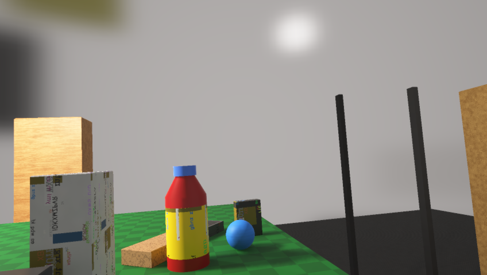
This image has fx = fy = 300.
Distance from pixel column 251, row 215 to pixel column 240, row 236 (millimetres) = 96mm
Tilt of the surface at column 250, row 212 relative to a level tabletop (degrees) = 90°
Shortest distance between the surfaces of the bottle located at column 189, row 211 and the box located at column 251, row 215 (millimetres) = 106mm
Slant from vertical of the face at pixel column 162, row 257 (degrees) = 0°
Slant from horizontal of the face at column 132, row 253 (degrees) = 89°
